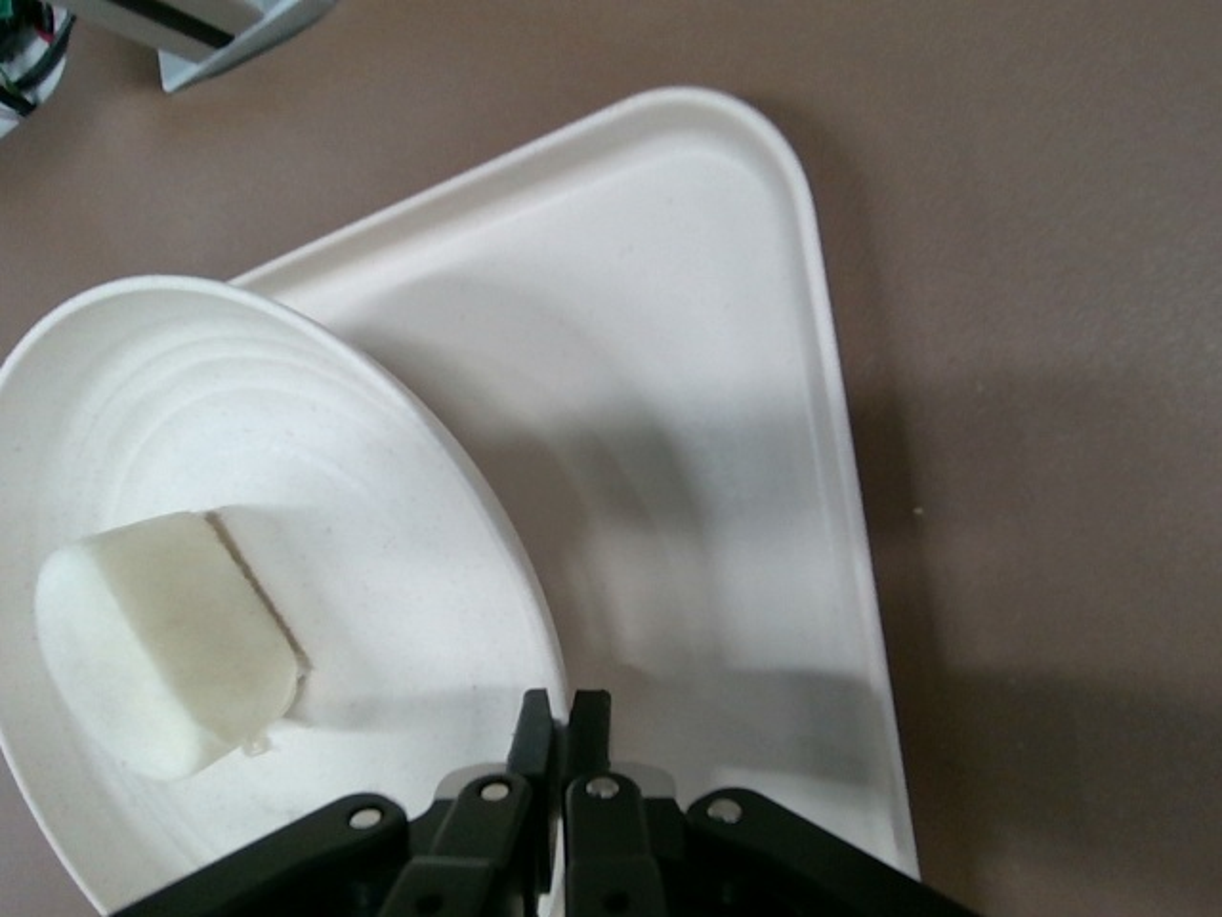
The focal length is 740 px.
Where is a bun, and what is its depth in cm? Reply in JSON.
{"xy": [172, 640], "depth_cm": 17.6}
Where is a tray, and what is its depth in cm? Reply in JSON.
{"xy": [728, 383], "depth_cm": 16.2}
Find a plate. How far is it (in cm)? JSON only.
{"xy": [228, 383], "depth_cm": 18.4}
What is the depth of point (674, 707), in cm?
17.2
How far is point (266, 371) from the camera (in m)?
0.179
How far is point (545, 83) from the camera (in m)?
0.184
